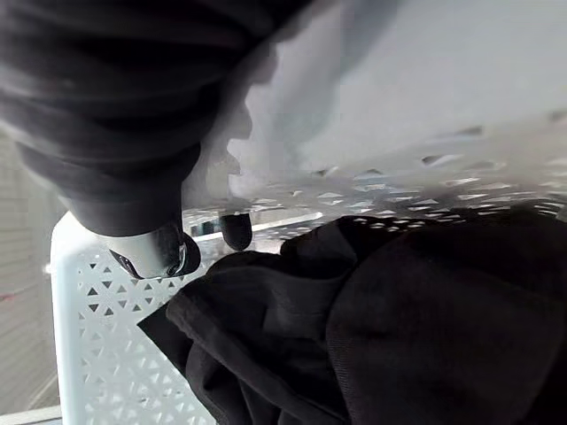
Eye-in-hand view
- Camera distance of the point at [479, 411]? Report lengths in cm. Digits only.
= 6.8
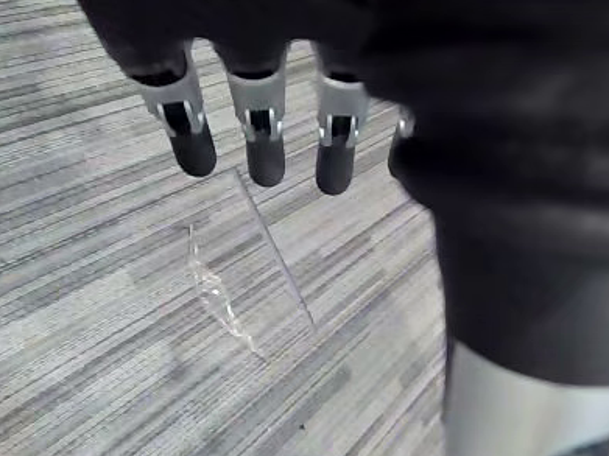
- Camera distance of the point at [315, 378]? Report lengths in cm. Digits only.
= 73.3
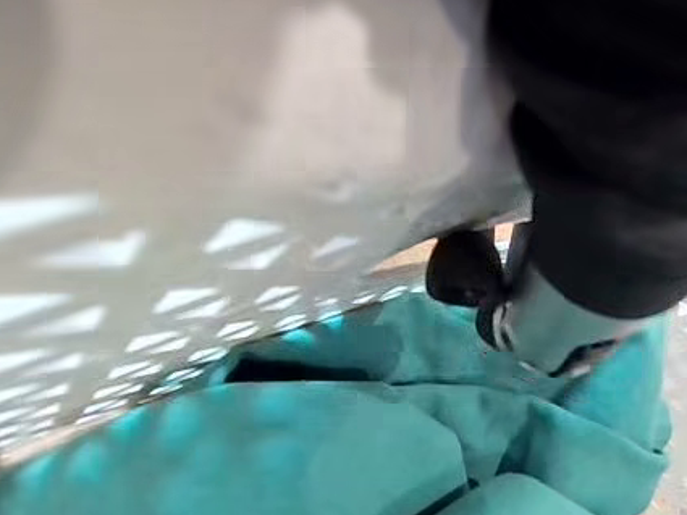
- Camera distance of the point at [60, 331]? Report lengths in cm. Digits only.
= 8.1
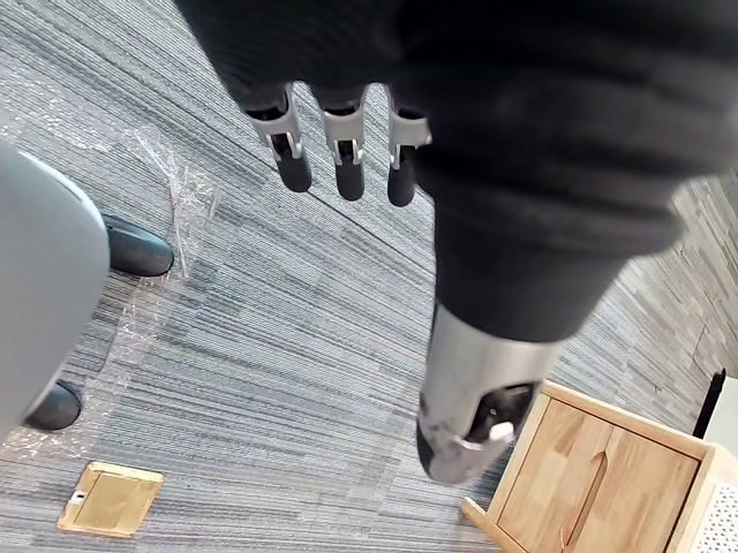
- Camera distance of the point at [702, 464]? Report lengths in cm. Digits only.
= 63.7
